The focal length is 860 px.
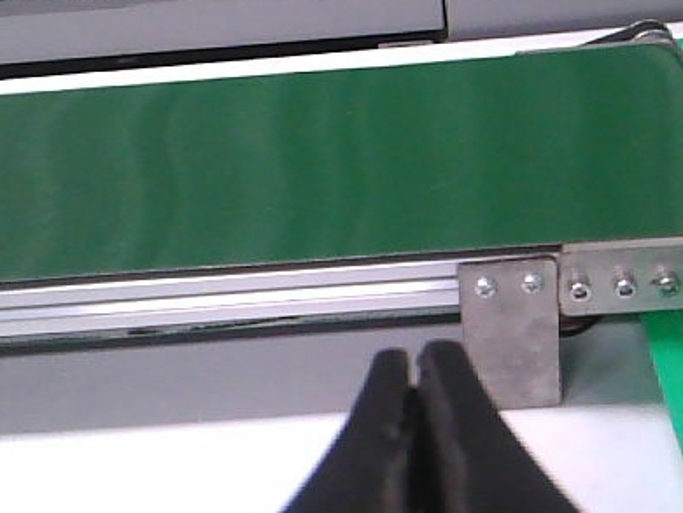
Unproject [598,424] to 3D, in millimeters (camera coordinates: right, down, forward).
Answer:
(92, 60, 312)

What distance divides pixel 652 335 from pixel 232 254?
0.489 feet

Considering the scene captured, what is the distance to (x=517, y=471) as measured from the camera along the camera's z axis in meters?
0.08

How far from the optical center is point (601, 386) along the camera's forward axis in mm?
326

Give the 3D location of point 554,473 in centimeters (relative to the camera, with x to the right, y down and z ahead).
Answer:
(7.3, 7.4, 29.9)

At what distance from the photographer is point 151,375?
1.197 feet

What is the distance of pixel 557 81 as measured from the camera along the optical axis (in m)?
0.37

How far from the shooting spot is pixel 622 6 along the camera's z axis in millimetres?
571

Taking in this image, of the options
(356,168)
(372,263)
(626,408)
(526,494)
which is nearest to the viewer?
(526,494)

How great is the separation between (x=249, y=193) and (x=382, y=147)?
5.7 cm

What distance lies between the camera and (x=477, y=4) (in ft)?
1.90

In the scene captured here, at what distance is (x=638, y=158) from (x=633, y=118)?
0.03m

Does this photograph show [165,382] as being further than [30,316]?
Yes

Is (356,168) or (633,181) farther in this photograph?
(356,168)

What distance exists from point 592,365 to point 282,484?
0.12 meters

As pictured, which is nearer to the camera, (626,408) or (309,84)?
(626,408)

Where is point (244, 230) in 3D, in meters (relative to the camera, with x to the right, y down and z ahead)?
(-0.035, -0.010, 0.313)

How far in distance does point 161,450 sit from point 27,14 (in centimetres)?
38.0

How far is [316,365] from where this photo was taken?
357 mm

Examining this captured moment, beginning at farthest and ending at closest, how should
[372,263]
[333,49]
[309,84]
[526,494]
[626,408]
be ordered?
[333,49] → [309,84] → [626,408] → [372,263] → [526,494]

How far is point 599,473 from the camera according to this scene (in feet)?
0.97

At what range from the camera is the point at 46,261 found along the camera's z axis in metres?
0.31

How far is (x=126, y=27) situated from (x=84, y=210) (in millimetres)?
298
